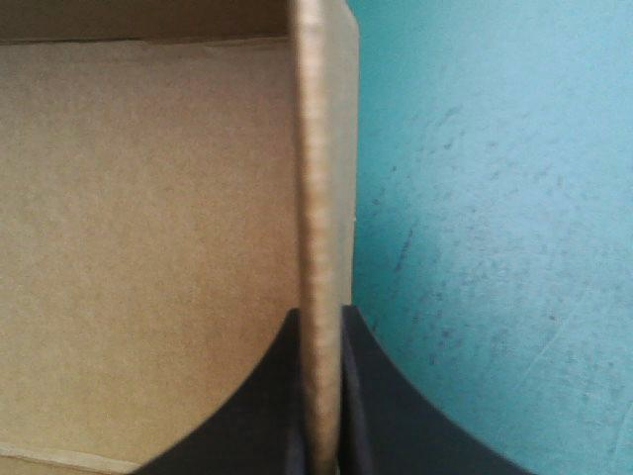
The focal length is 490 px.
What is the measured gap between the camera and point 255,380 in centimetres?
8.5

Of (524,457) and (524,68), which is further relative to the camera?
(524,68)

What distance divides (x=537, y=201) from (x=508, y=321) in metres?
0.066

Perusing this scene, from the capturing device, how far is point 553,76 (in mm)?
276

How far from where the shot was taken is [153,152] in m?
0.185

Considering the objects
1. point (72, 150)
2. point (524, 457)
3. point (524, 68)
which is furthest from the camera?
point (524, 68)

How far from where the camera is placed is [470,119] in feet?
0.930

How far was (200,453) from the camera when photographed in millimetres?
63

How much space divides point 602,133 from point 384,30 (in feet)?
0.465

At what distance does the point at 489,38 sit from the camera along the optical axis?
0.957 feet

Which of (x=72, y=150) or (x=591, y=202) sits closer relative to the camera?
(x=72, y=150)

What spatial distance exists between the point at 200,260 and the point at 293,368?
0.109m

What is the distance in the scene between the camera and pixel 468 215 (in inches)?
10.69

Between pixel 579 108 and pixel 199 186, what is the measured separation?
21.1cm

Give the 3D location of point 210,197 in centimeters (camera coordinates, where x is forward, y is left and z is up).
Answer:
(18.5, 4.0, 0.6)

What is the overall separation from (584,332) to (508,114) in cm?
12.2

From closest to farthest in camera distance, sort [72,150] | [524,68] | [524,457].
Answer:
[72,150], [524,457], [524,68]

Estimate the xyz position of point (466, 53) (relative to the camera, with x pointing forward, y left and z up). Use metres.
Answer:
(0.293, -0.090, 0.096)

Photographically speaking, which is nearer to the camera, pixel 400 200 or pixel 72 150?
pixel 72 150

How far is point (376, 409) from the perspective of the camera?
0.076 m

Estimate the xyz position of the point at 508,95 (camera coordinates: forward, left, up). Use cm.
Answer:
(28.1, -11.0, 6.8)

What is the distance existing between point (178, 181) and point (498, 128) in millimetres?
185

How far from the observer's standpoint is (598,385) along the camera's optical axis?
23.5 centimetres
